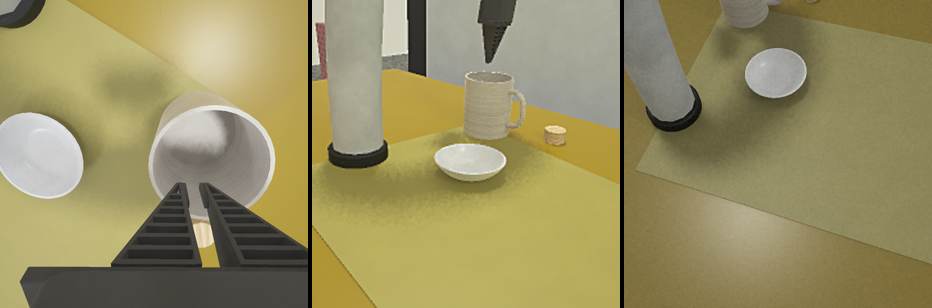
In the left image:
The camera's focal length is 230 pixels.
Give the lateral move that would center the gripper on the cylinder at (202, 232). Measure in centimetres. 3.4 cm to the right
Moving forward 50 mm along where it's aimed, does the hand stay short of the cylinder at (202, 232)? Yep
